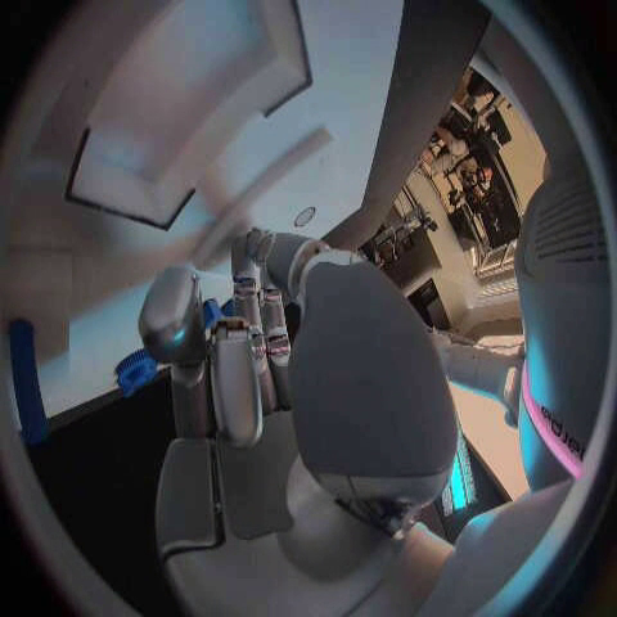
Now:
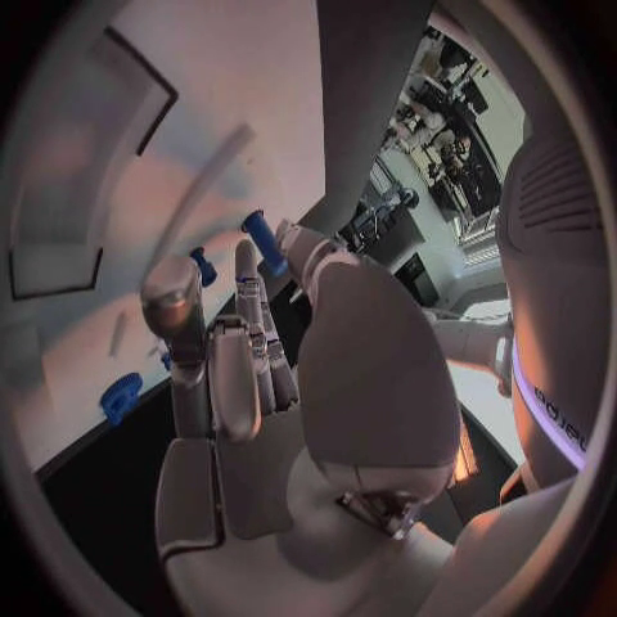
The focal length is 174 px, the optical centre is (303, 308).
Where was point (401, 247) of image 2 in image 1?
[417, 270]
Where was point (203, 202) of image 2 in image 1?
[278, 185]
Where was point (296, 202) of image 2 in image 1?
[339, 208]
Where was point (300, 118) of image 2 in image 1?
[363, 134]
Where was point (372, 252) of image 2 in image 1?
[389, 272]
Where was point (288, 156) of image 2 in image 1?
[346, 164]
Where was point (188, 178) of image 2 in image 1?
[275, 158]
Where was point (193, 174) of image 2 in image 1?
[280, 156]
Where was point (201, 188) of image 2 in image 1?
[281, 171]
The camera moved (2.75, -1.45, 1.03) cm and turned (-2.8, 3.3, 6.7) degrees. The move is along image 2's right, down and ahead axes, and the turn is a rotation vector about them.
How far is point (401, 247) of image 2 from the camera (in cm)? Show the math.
In image 1: (417, 270)
Lens distortion: too large to triangulate
Depth ≈ 131.8 cm
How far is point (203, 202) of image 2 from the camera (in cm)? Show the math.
In image 1: (278, 185)
Lens distortion: too large to triangulate
Depth ≈ 8.0 cm
